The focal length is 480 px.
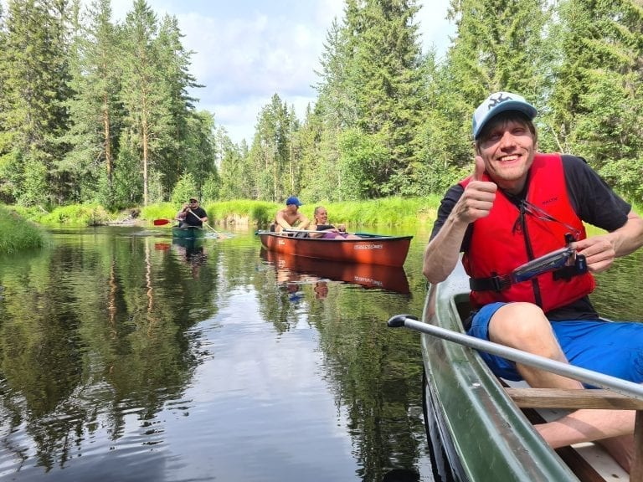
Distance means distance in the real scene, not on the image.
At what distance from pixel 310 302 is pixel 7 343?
3.66m

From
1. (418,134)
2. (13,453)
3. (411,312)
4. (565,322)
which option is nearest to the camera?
(565,322)

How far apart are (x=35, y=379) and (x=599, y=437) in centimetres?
393

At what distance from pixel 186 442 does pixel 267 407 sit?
27.0 inches

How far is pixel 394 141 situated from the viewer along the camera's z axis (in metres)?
31.7

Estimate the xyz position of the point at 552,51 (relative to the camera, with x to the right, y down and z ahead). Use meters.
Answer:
(12.11, -9.96, 25.38)

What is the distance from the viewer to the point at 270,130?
64.1 meters

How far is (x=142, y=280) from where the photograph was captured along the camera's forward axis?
8820mm

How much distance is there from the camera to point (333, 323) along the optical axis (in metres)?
5.70

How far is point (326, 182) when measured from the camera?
128 feet

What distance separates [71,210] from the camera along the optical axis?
3070 cm

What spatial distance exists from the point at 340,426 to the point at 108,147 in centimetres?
3723

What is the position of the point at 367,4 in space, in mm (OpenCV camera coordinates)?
(3009, -15599, 31875)

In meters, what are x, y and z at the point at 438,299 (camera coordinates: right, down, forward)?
(0.81, 0.41, 3.37)

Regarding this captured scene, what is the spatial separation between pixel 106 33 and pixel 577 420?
41991 millimetres

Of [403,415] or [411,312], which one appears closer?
[403,415]

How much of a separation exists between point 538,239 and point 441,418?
3.08 ft

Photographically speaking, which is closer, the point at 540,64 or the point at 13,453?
the point at 13,453

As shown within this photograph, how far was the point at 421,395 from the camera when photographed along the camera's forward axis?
139 inches

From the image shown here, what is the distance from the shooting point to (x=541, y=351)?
1.81 meters

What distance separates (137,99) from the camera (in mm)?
36125

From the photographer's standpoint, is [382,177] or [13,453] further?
[382,177]

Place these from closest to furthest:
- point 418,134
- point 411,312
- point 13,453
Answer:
point 13,453 < point 411,312 < point 418,134
